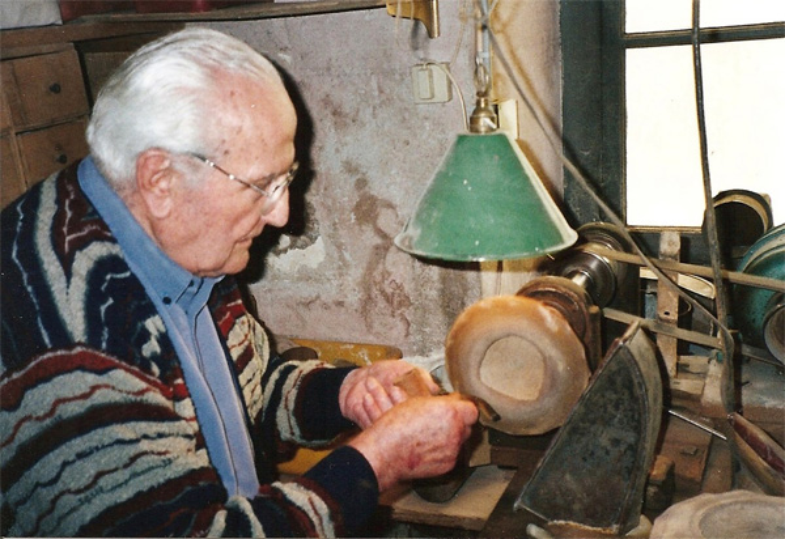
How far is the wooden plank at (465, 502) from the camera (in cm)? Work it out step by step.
Edges: (391, 516), (514, 475)
True span ≈ 38.5 cm
Span in pixels = sqrt((514 - 391)^2 + (516 - 475)^2) = 130 px
Focal length ≈ 670 px
Distance from the camera = focal length * true span / span in pixels = 670 * 38.5 / 130 = 198.4 cm
